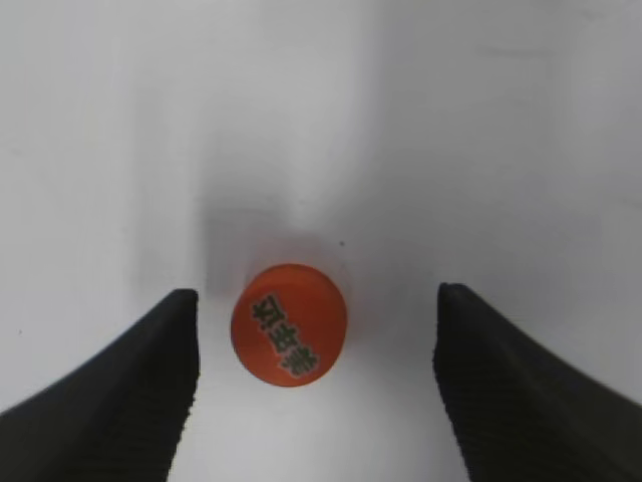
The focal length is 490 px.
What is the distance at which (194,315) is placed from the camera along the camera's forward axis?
4.59 inches

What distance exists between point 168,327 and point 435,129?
75 millimetres

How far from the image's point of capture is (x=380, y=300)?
12.8cm

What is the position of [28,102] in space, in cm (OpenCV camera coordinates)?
(-7.7, -3.1, 13.0)

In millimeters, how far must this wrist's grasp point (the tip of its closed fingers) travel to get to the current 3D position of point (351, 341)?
15

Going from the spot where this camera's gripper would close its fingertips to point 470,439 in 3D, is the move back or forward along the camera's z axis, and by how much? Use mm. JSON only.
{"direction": "back", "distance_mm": 22}

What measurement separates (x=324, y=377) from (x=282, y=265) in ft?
0.108

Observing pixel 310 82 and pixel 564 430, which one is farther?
pixel 310 82

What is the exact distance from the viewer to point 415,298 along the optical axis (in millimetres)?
126

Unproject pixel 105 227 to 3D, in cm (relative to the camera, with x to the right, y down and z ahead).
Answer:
(-5.9, 0.1, 13.3)

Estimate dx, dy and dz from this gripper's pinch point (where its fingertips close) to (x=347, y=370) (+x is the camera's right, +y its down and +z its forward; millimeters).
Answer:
(8, 14, 11)

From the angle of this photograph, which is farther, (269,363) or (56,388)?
(269,363)

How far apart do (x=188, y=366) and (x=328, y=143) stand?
62mm

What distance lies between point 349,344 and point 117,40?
0.098 metres

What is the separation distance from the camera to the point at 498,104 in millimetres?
115

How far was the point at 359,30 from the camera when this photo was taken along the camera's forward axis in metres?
0.116

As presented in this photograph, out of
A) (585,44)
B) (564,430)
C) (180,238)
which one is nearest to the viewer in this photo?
(564,430)

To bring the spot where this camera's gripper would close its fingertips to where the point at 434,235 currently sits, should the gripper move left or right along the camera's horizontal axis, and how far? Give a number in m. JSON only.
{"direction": "right", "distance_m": 0.029}

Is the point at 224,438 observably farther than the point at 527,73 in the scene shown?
Yes

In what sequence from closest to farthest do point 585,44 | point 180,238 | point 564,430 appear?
1. point 564,430
2. point 585,44
3. point 180,238

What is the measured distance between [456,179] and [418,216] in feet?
0.042

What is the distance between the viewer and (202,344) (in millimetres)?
137

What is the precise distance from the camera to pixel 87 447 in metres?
0.066

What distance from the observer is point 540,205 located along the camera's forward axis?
118mm

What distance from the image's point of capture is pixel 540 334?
0.124 metres

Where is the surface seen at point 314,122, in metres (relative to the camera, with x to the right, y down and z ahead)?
(-0.002, -0.025, 0.121)

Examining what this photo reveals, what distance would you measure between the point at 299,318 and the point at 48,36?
3.75 inches
